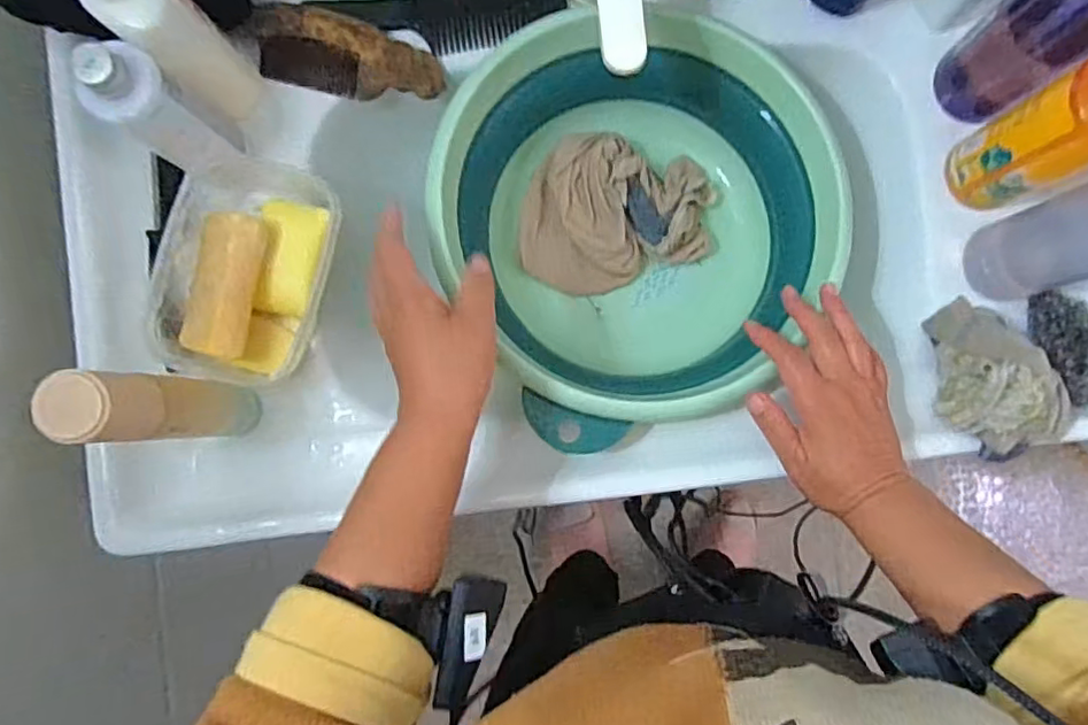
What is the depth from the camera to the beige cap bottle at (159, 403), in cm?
41.5
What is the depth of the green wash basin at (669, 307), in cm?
54.5
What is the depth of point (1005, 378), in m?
0.474
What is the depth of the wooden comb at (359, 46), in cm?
52.5
